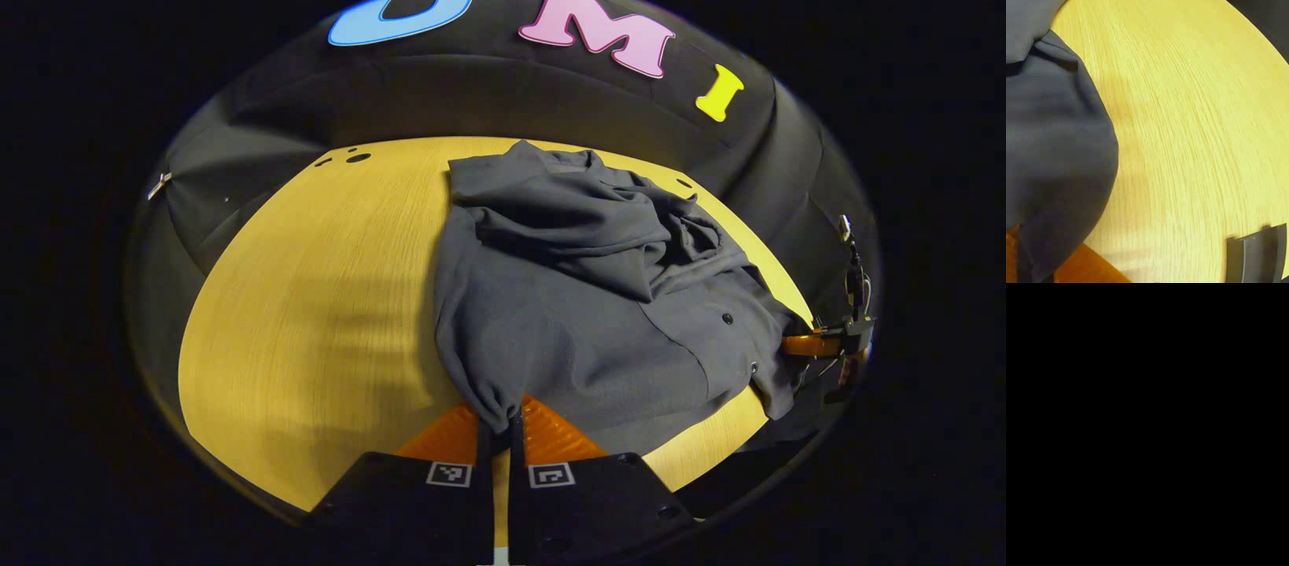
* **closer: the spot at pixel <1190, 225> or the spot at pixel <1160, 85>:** The spot at pixel <1190, 225>.
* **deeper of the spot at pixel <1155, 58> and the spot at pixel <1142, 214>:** The spot at pixel <1155, 58>.
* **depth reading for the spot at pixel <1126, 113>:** 202 mm.
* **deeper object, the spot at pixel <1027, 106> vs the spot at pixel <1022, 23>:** The spot at pixel <1022, 23>.
